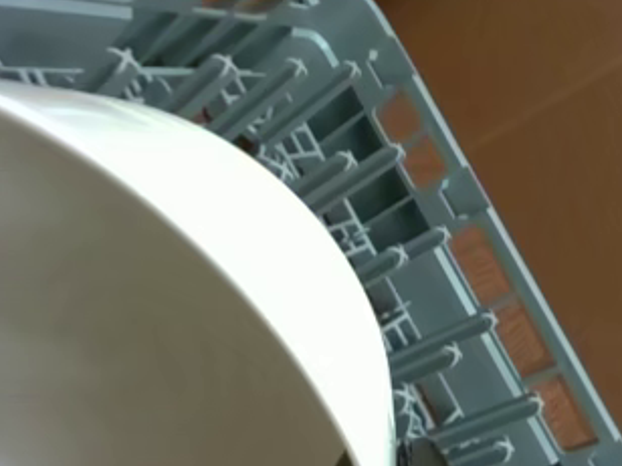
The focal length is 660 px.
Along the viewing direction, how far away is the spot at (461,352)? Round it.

About 40cm

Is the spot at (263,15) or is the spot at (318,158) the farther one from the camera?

The spot at (318,158)

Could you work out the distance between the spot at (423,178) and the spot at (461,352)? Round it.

About 11cm

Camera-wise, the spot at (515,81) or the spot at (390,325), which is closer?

The spot at (390,325)

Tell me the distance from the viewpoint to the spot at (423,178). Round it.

About 41cm

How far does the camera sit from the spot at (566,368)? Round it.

About 37cm

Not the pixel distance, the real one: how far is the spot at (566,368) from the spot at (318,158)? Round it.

About 20cm

